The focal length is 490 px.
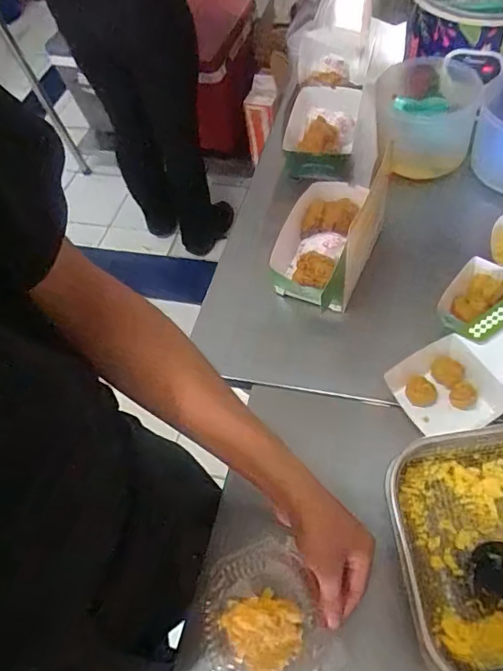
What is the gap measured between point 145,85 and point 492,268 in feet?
4.056

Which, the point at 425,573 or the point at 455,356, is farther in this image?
the point at 455,356

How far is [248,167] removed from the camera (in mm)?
1890

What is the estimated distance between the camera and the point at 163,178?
66.96 inches

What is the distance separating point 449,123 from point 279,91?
0.979 meters

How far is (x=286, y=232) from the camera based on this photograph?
768 mm

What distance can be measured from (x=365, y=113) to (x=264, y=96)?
744mm

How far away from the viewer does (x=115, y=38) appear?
4.636 feet

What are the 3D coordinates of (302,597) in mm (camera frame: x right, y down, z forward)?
(54, 263, 507)

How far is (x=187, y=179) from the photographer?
1.671 metres

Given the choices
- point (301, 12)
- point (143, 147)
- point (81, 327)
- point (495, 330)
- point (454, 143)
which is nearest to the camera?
point (81, 327)

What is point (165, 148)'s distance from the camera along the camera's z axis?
162.3cm

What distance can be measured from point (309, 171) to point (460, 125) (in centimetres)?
26.3

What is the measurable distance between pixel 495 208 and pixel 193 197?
1158 millimetres

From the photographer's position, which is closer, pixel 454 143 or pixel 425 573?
pixel 425 573

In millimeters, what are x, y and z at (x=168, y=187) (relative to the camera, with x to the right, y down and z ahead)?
(-274, -507, 1721)

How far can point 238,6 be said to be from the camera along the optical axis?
5.012ft

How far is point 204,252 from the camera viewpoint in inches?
71.77

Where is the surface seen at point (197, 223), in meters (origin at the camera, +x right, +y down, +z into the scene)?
(-0.181, -0.399, 1.774)

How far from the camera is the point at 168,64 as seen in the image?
139.2 cm

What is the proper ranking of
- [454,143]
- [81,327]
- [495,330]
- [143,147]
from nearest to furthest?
[81,327] < [495,330] < [454,143] < [143,147]

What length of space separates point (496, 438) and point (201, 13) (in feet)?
5.426

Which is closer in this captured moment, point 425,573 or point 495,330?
point 425,573
